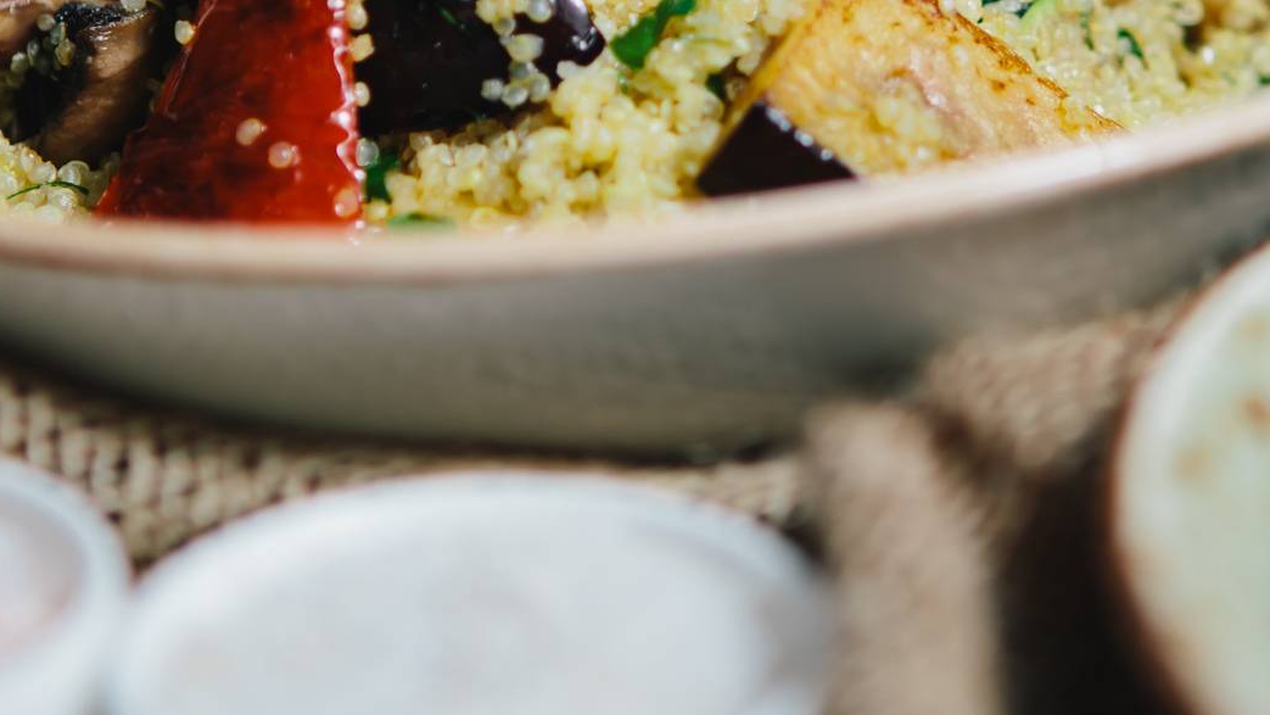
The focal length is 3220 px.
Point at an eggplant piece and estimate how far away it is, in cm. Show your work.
Position in the image: (885, 94)
Edge pixels: (729, 113), (1111, 122)
Apparent span = √((1111 - 729)² + (122 - 113)²) = 382 px
Real span ≈ 2.9 cm
Distance = focal length · real span / apparent span = 3220 · 2.9 / 382 = 24.4 cm
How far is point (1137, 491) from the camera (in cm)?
20.6
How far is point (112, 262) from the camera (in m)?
0.22
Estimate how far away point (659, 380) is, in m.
0.23
